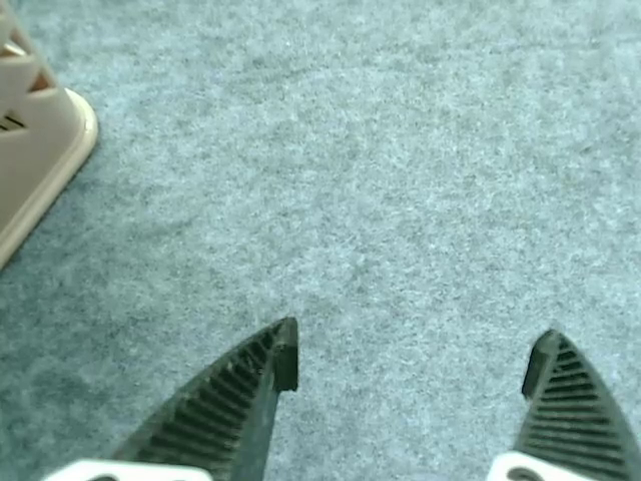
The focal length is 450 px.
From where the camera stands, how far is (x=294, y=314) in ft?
0.534

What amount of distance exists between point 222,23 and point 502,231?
0.485 ft

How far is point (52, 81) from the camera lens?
5.76 inches

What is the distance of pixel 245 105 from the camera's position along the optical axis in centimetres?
18.6

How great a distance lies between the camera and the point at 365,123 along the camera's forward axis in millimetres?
189

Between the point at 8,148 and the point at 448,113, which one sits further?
the point at 448,113

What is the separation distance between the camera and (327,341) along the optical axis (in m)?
0.161

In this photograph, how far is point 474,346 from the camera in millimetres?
165

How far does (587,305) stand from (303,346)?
11.0 centimetres

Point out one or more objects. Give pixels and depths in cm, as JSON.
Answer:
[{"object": "basket", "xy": [40, 150], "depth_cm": 15.3}]

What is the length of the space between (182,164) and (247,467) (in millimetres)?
121

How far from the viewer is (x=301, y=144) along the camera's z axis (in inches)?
7.21

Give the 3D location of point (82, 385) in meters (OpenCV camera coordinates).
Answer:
(-0.083, 0.048, 0.149)

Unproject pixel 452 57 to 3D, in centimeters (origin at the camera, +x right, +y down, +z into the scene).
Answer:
(5.3, -8.2, 20.3)

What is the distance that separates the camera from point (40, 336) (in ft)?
0.500

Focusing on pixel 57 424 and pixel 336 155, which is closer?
pixel 57 424
